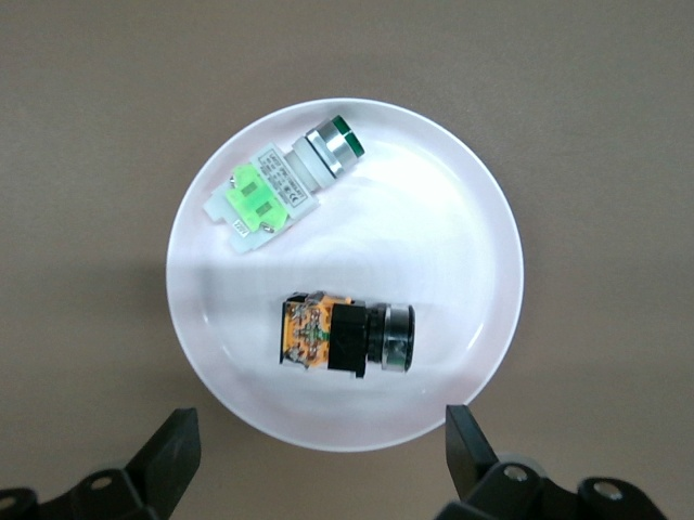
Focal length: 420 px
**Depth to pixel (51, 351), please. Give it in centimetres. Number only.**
24.2

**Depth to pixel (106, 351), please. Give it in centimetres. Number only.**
24.1

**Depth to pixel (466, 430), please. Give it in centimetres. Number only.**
12.7

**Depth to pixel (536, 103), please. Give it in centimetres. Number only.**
22.2

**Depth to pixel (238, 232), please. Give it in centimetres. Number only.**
21.7

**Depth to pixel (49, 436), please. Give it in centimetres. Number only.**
24.8

